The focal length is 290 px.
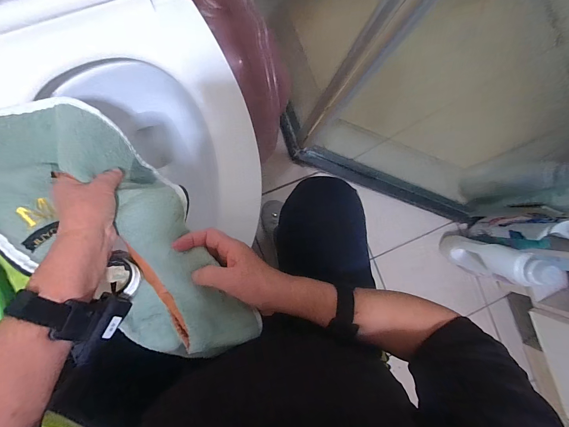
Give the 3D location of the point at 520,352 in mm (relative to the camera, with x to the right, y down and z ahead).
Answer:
(715, 420, 856)

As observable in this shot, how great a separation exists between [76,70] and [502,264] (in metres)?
0.912

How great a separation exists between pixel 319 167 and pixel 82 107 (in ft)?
1.855

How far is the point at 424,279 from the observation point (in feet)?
2.909

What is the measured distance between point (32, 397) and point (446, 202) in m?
0.865

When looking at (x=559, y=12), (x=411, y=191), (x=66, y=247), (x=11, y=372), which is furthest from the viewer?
(x=559, y=12)

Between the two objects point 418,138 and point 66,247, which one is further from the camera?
point 418,138

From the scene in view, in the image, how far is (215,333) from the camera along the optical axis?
1.096 feet

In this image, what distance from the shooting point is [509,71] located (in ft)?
3.165

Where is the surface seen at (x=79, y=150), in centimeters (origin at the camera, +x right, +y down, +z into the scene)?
(-23.6, -7.2, 34.7)

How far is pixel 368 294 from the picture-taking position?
334 mm

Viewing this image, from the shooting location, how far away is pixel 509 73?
3.081ft

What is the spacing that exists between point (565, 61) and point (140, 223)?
4.123ft

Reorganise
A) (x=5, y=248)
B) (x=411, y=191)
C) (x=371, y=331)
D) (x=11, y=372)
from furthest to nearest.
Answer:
(x=411, y=191), (x=5, y=248), (x=371, y=331), (x=11, y=372)

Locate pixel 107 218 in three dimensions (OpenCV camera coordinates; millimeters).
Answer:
(-193, 6, 325)

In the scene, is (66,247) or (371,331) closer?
(66,247)

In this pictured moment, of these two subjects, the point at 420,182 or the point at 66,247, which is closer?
the point at 66,247

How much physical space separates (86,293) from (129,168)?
187 mm

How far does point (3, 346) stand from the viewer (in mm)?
232

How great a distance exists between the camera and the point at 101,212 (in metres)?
0.320

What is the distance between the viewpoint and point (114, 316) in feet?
1.067

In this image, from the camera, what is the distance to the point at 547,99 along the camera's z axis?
3.109 feet

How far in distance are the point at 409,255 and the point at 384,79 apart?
600 mm
